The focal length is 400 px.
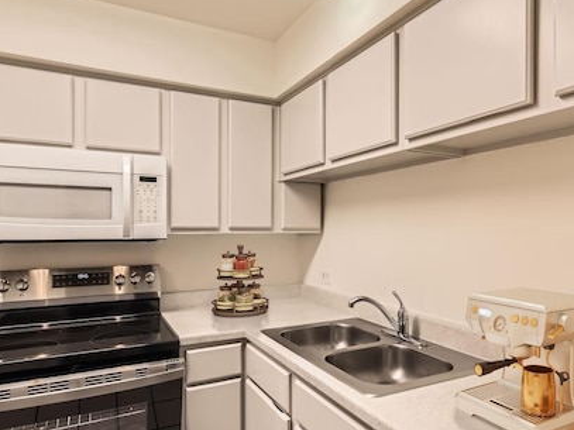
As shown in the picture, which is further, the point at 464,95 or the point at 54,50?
the point at 54,50

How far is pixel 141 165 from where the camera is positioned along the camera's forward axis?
2007 millimetres

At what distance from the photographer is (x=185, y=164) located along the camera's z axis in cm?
218

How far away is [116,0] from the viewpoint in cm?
202

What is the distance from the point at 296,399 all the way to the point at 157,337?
728mm

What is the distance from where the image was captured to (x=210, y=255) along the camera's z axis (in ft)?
8.22

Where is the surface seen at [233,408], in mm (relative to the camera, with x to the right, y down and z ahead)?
(-249, 901, 1831)

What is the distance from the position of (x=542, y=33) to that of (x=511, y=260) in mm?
729

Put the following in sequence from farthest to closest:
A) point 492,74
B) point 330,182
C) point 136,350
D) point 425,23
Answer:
1. point 330,182
2. point 136,350
3. point 425,23
4. point 492,74

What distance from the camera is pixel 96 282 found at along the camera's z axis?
2.13m

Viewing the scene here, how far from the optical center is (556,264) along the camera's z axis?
48.3 inches

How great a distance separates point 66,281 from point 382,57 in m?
1.87

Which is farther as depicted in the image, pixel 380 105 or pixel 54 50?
pixel 54 50

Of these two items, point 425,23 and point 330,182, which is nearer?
point 425,23

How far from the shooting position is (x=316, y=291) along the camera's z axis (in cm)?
248

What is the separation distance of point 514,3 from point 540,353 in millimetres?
908

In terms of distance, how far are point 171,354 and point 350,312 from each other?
0.96 m

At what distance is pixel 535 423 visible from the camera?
34.1 inches

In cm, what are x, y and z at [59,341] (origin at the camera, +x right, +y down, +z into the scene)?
(-100, 56, 176)

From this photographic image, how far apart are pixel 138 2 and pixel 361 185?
1472 millimetres

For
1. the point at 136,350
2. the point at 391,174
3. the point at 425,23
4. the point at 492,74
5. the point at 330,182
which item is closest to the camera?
the point at 492,74

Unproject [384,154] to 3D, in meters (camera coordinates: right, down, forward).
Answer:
(0.39, -0.24, 1.58)

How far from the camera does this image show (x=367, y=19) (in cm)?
160
